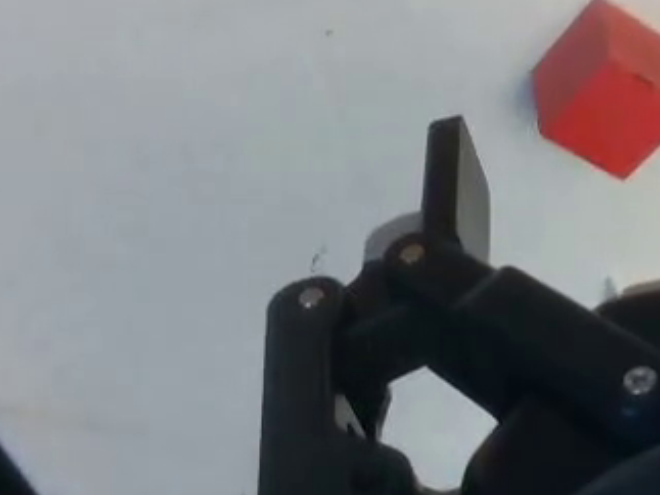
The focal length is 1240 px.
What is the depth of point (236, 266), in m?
0.65
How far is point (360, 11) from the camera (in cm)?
55.0
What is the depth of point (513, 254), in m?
0.65
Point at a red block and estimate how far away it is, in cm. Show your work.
Pixel: (616, 115)
Endpoints: (570, 151), (655, 31)
Size in pixels = √((655 − 570)² + (151 − 31)²) = 147 px
True size ≈ 6.7 cm
Distance = focal length × true size ÷ size in pixels = 1240 × 6.7 ÷ 147 = 56.5 cm
